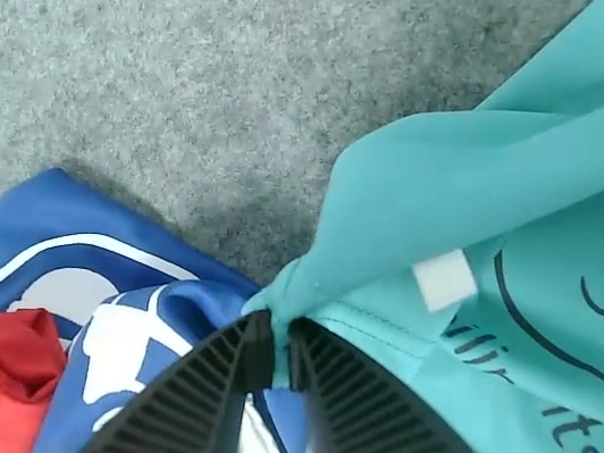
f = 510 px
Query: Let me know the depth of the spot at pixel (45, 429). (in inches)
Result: 5.9
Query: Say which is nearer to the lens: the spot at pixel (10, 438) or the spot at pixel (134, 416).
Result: spot at pixel (134, 416)
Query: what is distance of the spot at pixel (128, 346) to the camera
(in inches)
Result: 5.8
